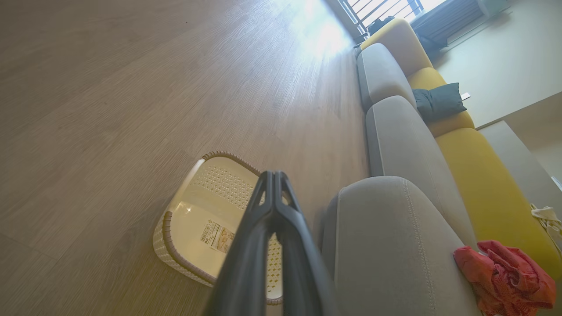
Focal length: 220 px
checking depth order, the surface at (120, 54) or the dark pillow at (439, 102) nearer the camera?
the surface at (120, 54)
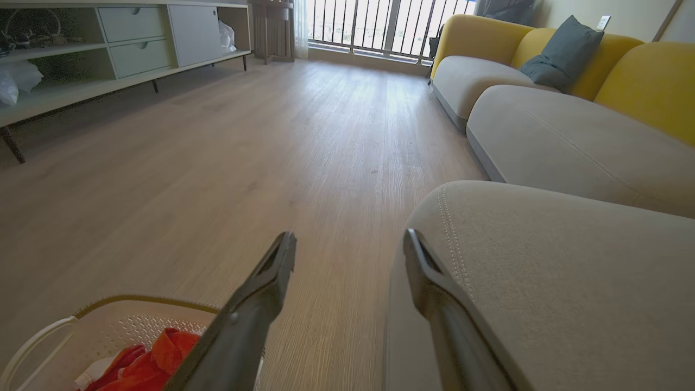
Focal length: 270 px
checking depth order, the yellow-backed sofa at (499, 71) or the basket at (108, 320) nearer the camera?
the basket
